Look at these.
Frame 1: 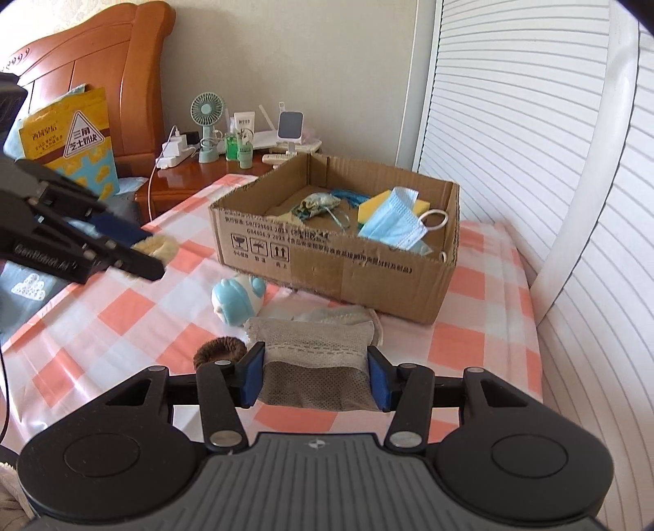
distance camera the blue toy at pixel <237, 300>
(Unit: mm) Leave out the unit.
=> 254
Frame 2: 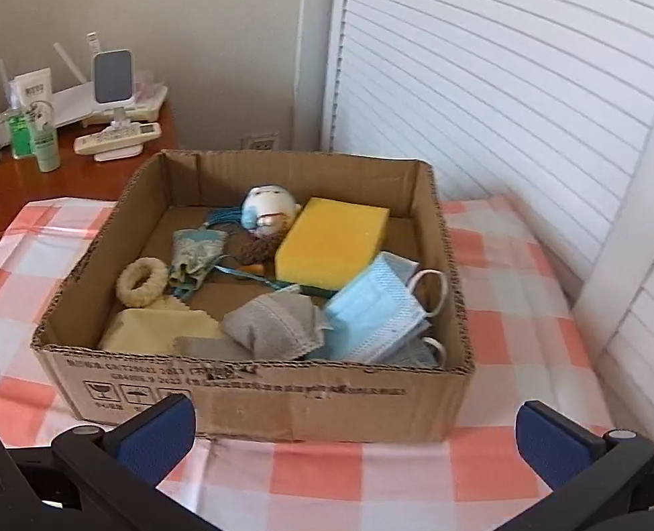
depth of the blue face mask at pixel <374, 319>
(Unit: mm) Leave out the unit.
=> 300
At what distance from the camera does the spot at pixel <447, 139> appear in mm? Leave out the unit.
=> 632
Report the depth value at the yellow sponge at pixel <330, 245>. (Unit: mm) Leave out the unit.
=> 374
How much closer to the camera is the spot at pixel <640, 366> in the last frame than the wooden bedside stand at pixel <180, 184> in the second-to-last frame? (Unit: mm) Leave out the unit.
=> 327
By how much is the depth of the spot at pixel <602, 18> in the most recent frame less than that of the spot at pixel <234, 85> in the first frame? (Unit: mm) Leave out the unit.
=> 475
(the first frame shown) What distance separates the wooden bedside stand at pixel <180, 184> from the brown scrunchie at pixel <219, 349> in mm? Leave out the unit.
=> 580
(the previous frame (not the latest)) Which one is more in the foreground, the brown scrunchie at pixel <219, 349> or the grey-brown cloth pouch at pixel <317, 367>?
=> grey-brown cloth pouch
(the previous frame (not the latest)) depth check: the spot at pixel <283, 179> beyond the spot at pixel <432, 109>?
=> nope
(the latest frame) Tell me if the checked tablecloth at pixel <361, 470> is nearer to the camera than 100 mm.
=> nope
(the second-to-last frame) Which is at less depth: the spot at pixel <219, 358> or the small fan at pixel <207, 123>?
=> spot at pixel <219, 358>
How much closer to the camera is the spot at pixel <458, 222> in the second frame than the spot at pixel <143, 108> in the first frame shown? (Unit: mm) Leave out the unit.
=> 180
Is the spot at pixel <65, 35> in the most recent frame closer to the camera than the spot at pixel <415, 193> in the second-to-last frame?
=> nope
